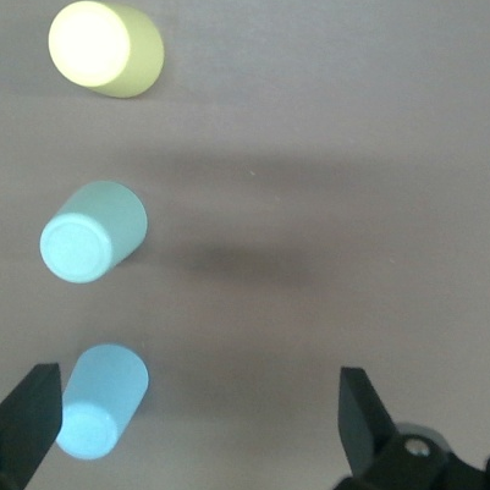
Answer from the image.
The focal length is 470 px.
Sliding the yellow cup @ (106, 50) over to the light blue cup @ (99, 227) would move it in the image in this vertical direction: down.
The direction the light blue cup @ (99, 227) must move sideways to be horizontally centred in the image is right.
